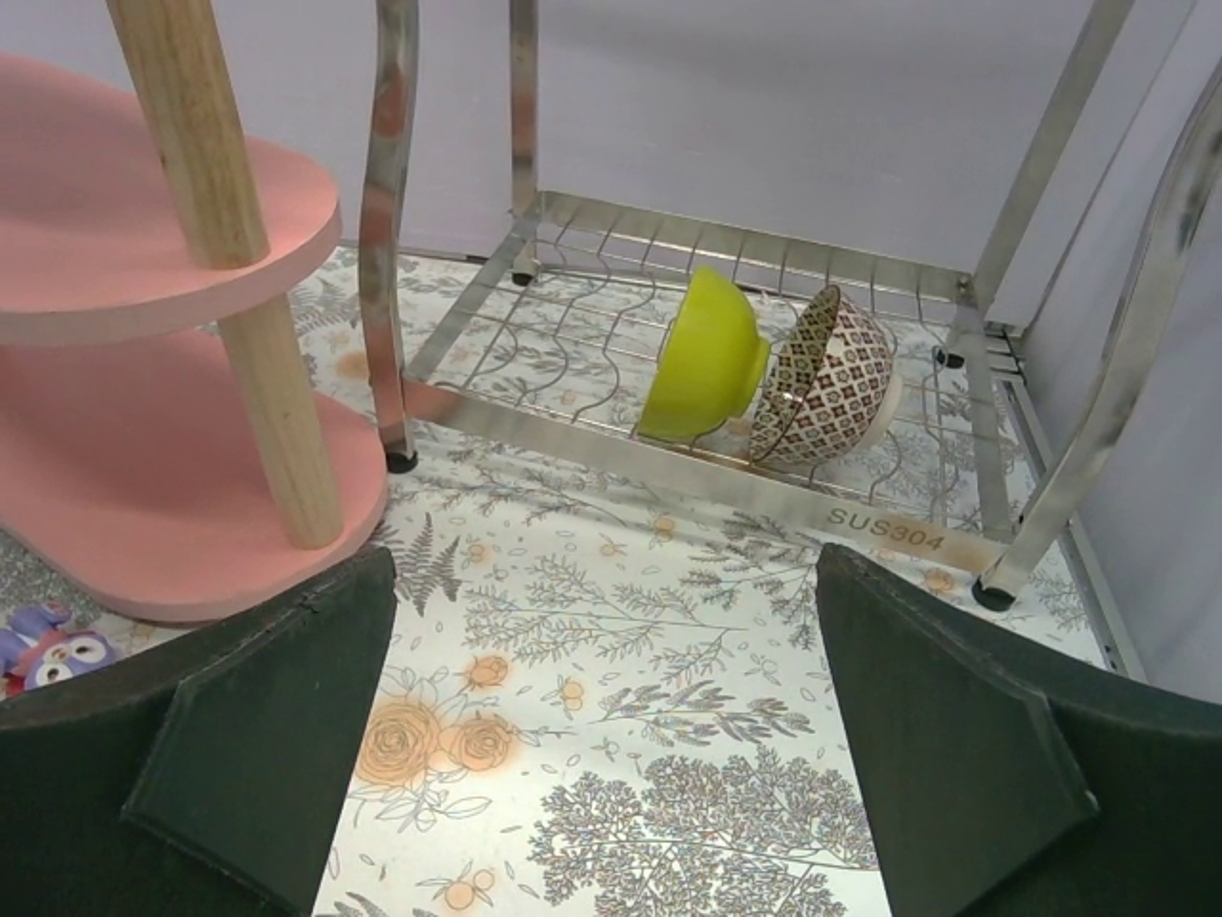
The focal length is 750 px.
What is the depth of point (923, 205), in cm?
65.9
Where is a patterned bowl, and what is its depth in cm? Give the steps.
Location: (833, 386)
Opposite edges: (798, 464), (868, 316)
Span in pixels = √((868 − 798)² + (464 − 316)²) = 164 px
True span ≈ 9.3 cm
Depth = focal length × true span ÷ span in pixels = 750 × 9.3 ÷ 164 = 42.5 cm
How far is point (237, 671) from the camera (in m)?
0.09
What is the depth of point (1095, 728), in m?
0.06
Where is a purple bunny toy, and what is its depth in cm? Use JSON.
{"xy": [41, 654], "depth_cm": 34.3}
